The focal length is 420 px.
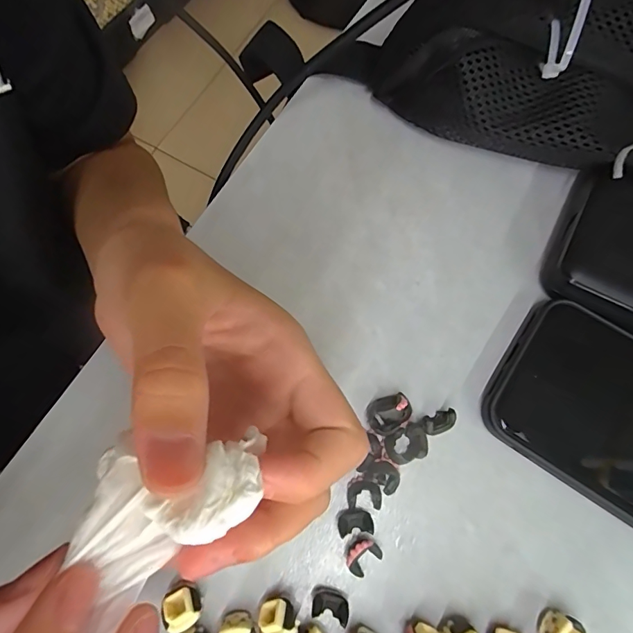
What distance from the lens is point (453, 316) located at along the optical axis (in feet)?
0.72

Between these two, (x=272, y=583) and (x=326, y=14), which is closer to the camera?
(x=272, y=583)

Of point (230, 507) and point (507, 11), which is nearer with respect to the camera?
point (230, 507)

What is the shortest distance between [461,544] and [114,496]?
158mm

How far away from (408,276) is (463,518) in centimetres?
12.0

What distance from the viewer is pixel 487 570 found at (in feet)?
0.62

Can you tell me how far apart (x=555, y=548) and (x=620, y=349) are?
0.10m

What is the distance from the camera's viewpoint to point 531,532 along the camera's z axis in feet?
0.63

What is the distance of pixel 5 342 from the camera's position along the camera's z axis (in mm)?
251

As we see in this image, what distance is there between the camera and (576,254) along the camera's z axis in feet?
0.66

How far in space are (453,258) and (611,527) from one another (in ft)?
0.48

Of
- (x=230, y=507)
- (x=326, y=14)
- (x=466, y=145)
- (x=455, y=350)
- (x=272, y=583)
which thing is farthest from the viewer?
(x=326, y=14)

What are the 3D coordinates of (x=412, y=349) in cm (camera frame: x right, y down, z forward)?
(4.9, 1.7, 21.2)

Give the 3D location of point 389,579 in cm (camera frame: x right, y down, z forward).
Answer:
(3.3, 11.7, 18.7)

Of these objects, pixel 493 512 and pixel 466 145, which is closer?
pixel 493 512

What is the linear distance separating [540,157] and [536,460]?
156 millimetres

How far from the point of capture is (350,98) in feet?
0.83

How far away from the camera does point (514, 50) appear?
20.3 cm

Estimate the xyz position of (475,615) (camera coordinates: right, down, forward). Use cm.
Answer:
(6.9, 13.0, 18.3)

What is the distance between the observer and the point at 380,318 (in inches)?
8.50

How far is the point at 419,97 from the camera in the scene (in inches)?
8.86

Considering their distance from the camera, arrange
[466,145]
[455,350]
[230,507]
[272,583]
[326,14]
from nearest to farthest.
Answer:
1. [230,507]
2. [272,583]
3. [455,350]
4. [466,145]
5. [326,14]

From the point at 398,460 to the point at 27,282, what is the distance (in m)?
0.24
